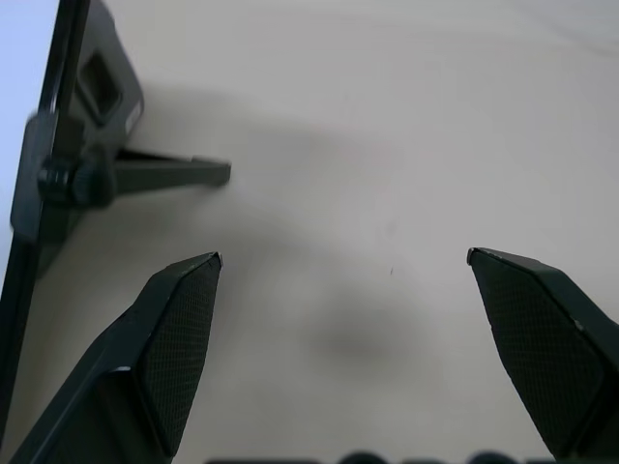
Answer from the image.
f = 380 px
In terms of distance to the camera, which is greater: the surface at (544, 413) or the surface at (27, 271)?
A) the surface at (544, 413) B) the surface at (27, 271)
B)

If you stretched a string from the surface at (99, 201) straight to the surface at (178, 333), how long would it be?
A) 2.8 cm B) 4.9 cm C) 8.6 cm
B)

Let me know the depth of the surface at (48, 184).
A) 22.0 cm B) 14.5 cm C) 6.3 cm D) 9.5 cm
D)

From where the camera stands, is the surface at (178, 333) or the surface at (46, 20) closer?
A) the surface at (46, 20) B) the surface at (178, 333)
B)

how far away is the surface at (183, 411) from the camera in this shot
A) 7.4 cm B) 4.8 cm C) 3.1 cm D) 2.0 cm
A)

